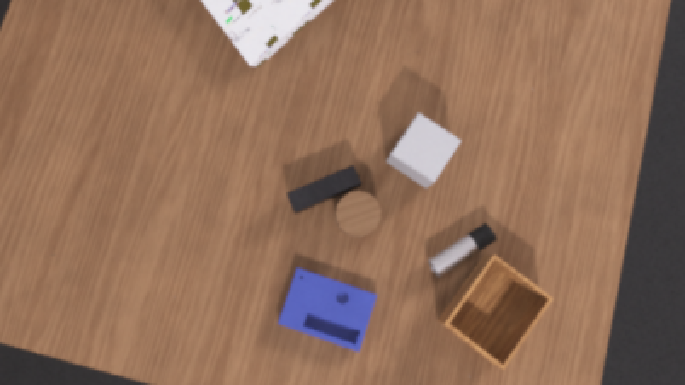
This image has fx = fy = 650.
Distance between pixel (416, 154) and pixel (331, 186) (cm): 9.1
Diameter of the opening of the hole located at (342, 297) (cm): 1.2
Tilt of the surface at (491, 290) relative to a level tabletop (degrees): 0
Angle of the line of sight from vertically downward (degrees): 7
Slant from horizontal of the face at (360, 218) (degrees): 0
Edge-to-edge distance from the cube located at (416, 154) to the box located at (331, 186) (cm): 3.5
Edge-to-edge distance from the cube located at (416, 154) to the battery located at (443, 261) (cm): 6.1
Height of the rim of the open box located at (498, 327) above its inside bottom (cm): 3.8
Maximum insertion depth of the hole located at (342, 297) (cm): 0.6
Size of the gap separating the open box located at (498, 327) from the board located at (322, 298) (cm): 6.6
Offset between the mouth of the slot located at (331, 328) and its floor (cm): 1.1
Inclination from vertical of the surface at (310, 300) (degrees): 90
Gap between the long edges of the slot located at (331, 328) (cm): 1.3
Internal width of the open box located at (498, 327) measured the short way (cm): 6.2
